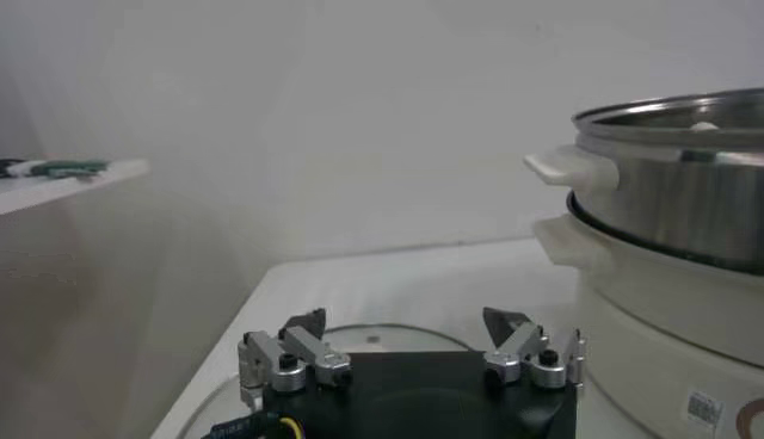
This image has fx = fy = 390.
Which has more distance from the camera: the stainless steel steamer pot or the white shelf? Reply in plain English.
The white shelf sits farther back.
